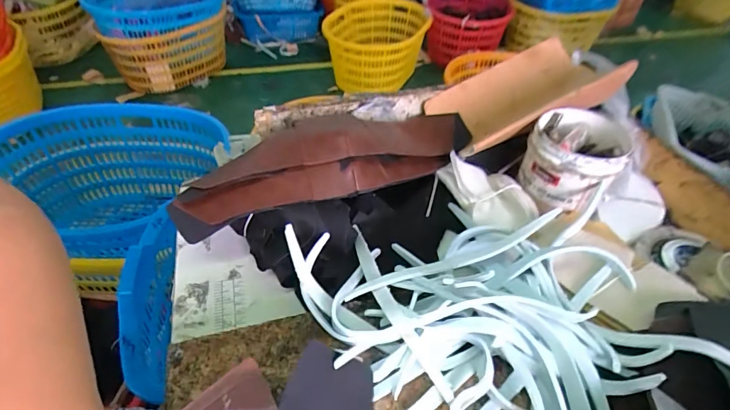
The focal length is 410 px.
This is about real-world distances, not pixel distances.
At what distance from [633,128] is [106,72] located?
2483 mm

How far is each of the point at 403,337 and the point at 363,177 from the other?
161mm

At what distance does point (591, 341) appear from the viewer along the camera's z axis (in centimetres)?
30.0

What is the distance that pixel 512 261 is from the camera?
36.0cm

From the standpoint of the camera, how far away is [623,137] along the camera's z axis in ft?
1.445

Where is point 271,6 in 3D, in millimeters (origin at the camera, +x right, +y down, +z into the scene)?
(-553, -1180, 2429)

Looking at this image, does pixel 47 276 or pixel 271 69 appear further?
pixel 271 69

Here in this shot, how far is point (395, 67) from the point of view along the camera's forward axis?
6.122ft

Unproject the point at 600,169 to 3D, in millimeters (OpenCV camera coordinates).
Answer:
(224, -33, 390)

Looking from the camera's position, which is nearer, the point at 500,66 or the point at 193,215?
the point at 193,215

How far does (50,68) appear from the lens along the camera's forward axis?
7.416 feet

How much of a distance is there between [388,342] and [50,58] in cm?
272.8

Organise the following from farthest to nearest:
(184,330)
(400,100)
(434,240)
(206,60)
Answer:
1. (206,60)
2. (400,100)
3. (434,240)
4. (184,330)

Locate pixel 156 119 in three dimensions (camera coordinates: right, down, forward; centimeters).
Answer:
(-61.3, -25.2, 120.5)

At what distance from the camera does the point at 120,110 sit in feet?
3.947

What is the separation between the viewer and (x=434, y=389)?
0.292 m

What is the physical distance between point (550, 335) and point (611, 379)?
50 mm

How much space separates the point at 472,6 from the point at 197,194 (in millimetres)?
1995

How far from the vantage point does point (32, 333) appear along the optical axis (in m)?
0.226

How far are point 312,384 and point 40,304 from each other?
167mm

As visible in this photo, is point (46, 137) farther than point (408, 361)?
Yes

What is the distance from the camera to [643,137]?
472mm

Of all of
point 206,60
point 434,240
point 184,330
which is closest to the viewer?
point 184,330
